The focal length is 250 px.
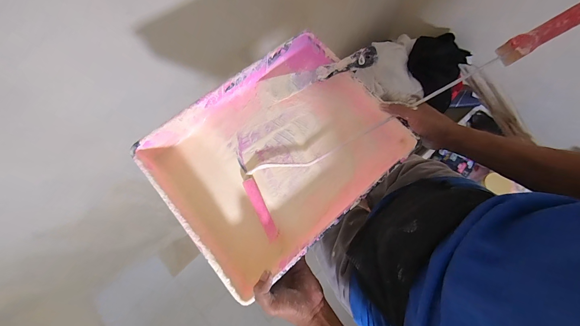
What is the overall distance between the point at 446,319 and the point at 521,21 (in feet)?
3.76

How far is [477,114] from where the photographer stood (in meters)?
1.14

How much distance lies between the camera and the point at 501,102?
105.8 centimetres

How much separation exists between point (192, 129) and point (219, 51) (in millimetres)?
620

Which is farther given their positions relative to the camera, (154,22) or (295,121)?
(154,22)

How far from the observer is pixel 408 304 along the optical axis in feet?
1.05

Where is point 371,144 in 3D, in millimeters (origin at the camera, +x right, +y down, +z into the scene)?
(133, -30, 414)

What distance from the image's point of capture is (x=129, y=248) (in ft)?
7.29

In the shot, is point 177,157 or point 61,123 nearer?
point 177,157

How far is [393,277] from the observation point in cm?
33.7

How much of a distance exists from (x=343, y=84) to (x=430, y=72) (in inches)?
32.18

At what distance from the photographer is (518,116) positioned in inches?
41.50

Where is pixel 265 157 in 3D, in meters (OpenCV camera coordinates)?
(-0.040, -0.010, 0.426)

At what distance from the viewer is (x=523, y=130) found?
107.6cm

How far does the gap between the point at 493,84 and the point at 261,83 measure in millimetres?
1047

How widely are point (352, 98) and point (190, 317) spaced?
2588 mm

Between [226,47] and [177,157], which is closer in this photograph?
[177,157]

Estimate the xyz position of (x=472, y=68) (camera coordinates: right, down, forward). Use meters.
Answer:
(0.751, -0.390, 1.046)

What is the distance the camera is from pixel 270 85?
0.44 m

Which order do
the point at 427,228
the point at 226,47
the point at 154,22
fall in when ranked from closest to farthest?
the point at 427,228 → the point at 154,22 → the point at 226,47

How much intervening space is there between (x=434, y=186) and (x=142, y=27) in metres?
0.84

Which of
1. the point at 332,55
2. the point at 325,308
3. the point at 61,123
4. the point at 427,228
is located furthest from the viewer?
the point at 61,123

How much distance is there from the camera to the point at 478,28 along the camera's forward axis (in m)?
0.98
